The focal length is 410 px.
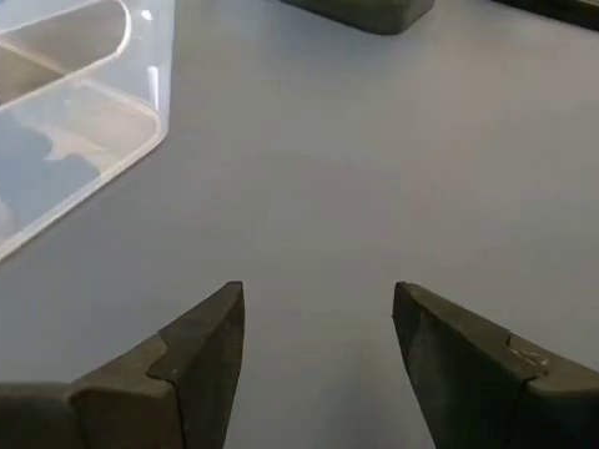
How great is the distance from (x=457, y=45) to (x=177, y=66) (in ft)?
0.734

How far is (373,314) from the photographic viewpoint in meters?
0.143

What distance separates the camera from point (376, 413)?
0.120 meters

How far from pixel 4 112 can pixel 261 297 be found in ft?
0.496

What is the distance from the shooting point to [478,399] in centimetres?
6.8

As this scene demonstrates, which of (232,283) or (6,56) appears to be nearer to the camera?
(232,283)

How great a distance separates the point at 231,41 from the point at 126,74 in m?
0.081

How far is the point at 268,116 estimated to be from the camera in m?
0.215

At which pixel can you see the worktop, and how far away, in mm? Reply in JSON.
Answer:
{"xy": [443, 150], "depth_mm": 222}

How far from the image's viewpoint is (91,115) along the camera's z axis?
19.0 cm

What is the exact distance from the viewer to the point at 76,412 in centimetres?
3.5

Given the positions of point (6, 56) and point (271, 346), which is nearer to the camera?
point (271, 346)

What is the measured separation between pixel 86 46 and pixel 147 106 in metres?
0.071

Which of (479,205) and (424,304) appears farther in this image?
(479,205)

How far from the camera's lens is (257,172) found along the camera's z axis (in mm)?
183

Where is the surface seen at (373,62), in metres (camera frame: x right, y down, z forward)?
(0.050, -0.111, 0.279)

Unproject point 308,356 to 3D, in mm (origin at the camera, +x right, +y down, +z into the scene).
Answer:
(3, 42, 128)

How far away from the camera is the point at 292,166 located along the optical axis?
0.190 meters
